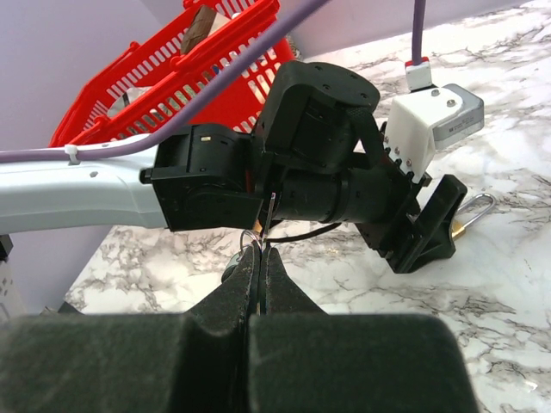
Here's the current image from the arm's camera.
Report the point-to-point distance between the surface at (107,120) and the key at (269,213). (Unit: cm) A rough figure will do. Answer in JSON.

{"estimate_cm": 34}

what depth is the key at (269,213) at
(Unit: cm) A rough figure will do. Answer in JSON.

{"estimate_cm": 27}

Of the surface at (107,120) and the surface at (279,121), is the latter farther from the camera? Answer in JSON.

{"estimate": false}

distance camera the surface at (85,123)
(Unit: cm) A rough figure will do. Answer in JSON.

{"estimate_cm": 66}

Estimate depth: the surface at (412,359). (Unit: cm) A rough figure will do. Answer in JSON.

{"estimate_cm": 3}

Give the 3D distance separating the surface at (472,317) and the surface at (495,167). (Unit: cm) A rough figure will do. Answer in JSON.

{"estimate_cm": 18}

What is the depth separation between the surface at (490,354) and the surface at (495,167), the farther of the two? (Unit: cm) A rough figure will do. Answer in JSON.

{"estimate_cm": 10}

